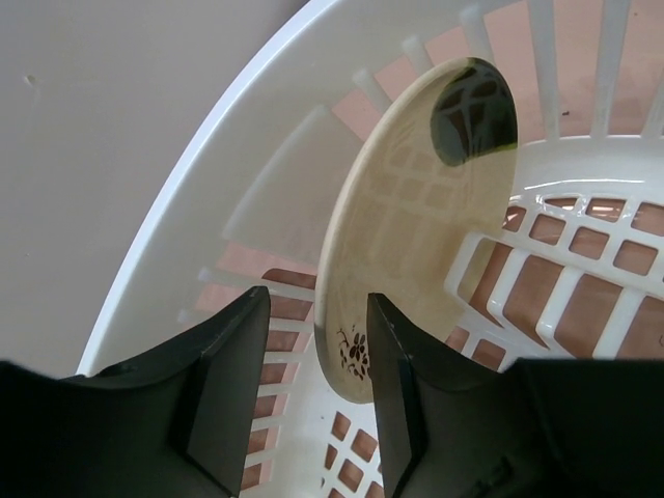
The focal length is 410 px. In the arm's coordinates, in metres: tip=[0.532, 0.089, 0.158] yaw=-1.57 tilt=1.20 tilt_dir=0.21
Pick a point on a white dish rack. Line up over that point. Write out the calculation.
White dish rack: at (209, 177)
Spot straight below the gripper: (336, 303)
Gap right in the picture ≈ -0.039 m
Gap up in the picture ≈ 0.048 m
Picture right, in the arm's axes = (cos(yaw), sin(yaw)) = (cos(-1.57), sin(-1.57)) = (0.001, -1.000)
Picture up, in the arm's axes = (-sin(yaw), cos(yaw)) = (1.000, 0.001)
Move = gap right * picture right + gap up * picture up = -0.039 * (0.001, -1.000) + 0.048 * (1.000, 0.001) = (0.048, 0.039) m
Goal = tip + move = (0.532, 0.089) + (0.048, 0.039) = (0.580, 0.128) m
Length of the move = sqrt(0.048^2 + 0.039^2) = 0.062 m
Lined up before the move (within 0.02 m)? 0.062 >= 0.02, so no
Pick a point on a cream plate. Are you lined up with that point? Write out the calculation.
Cream plate: at (415, 228)
Spot straight below the gripper: (336, 303)
Gap right in the picture ≈ 0.026 m
Gap up in the picture ≈ 0.035 m
Picture right, in the arm's axes = (cos(yaw), sin(yaw)) = (cos(-1.57), sin(-1.57)) = (0.001, -1.000)
Picture up, in the arm's axes = (-sin(yaw), cos(yaw)) = (1.000, 0.001)
Move = gap right * picture right + gap up * picture up = 0.026 * (0.001, -1.000) + 0.035 * (1.000, 0.001) = (0.035, -0.026) m
Goal = tip + move = (0.532, 0.089) + (0.035, -0.026) = (0.567, 0.063) m
Length of the move = sqrt(0.035^2 + (-0.026)^2) = 0.044 m
Lined up (within 0.02 m)? 0.044 >= 0.02, so no
